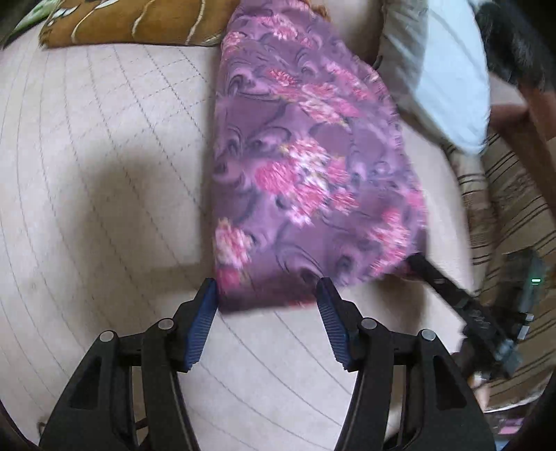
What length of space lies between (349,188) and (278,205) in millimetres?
57

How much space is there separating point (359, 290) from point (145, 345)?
175 mm

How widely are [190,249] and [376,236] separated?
0.13m

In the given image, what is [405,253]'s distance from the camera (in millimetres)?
160

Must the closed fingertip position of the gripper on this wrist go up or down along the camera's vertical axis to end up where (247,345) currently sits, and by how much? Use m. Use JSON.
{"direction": "down", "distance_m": 0.048}

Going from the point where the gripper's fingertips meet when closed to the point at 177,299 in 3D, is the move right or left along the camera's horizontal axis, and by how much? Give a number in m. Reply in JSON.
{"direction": "left", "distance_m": 0.058}

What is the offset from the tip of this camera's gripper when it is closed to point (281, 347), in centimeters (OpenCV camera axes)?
(1.0, 5.5, 1.2)

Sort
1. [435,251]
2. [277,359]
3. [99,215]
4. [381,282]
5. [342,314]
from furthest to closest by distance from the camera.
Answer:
[435,251] > [381,282] > [277,359] > [99,215] > [342,314]

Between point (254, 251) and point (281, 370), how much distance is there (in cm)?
9.9

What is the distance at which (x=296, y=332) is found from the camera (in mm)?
149

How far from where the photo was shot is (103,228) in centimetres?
11.1

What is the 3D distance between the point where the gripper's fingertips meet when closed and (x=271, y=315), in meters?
0.03

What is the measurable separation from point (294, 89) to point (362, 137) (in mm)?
67

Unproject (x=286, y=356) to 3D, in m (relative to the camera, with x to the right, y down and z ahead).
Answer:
(0.013, 0.098, 0.142)

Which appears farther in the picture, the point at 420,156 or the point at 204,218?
the point at 420,156

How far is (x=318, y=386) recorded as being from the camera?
143 mm

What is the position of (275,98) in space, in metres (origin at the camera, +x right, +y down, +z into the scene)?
(0.004, -0.088, 0.126)

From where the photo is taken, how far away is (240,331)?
13.4cm

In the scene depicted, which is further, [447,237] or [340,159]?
[447,237]

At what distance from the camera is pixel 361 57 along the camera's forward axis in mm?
274

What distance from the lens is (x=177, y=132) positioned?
0.472 ft

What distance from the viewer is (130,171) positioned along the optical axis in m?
0.13

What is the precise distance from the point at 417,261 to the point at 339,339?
5.50 inches

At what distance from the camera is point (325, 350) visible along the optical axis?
6.05 inches

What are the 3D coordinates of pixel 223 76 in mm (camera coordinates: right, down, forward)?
(-35, -118, 133)

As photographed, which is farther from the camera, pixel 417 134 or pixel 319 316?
pixel 417 134

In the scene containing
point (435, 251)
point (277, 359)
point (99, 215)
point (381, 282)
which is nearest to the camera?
point (99, 215)
